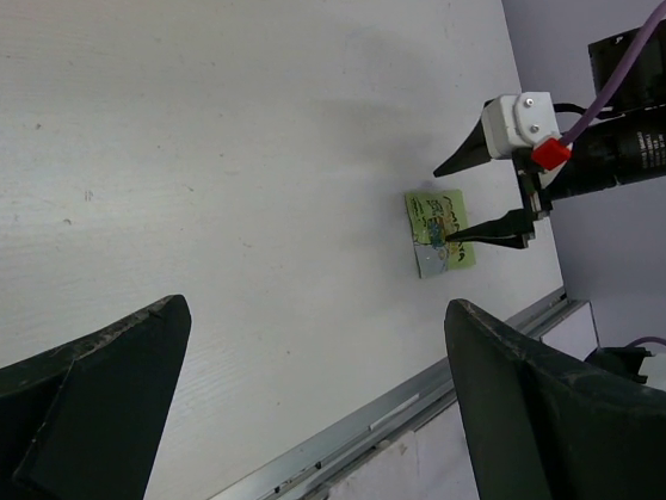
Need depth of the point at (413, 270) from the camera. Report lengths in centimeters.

approx. 47.4 cm

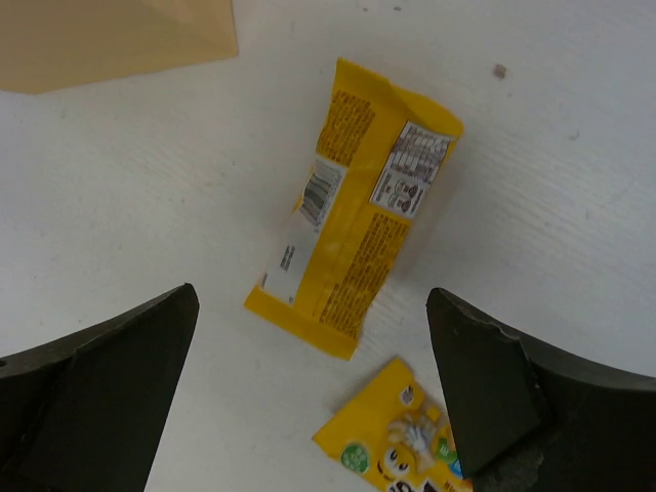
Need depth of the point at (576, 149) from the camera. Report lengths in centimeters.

approx. 17.6 cm

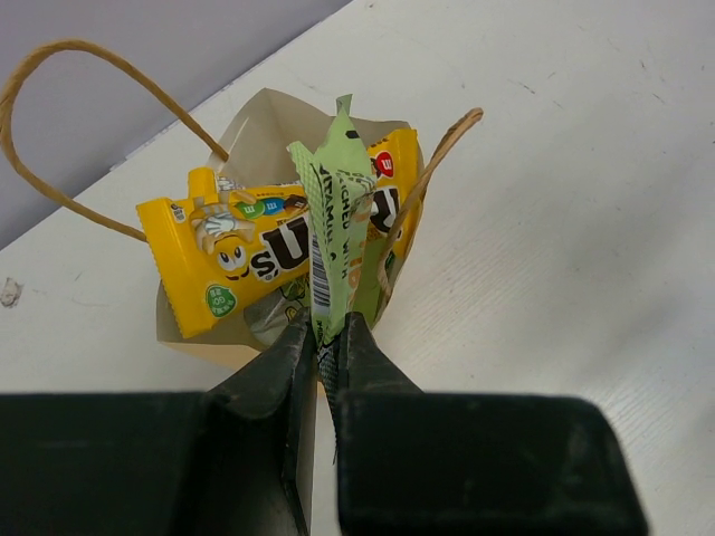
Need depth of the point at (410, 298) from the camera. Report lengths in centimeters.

approx. 41.0 cm

